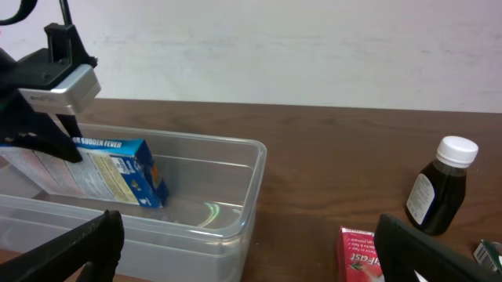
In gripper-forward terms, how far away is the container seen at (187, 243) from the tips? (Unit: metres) 0.068 metres
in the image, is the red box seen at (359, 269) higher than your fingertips No
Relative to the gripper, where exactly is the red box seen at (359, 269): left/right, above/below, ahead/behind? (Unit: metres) Right: 0.097 metres, down: 0.124 metres, forward: 0.083 metres
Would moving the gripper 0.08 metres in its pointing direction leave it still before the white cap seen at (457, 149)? Yes
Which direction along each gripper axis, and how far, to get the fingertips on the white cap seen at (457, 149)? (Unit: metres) Right: 0.202 metres, down: 0.038 metres, forward: 0.148 metres
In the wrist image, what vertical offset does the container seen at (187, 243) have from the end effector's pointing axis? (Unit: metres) Down: 0.077 metres
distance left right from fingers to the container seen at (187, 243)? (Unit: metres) Left: 0.046 metres
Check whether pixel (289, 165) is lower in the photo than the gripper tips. No
